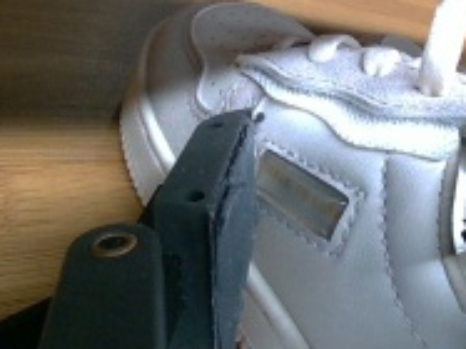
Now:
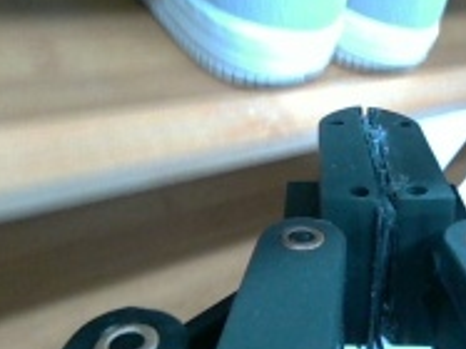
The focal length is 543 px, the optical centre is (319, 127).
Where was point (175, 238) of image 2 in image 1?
hidden
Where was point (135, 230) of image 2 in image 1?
hidden
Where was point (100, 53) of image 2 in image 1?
[76, 195]
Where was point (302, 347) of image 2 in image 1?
on the gripper
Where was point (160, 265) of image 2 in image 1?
out of view
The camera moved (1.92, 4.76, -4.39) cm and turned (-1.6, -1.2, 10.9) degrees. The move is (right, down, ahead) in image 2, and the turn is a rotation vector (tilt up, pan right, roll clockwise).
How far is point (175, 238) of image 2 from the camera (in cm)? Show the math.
In image 1: hidden, so can't triangulate
Depth ≈ 35.1 cm
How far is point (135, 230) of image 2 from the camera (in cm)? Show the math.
In image 1: hidden, so can't triangulate
Depth ≈ 34.4 cm
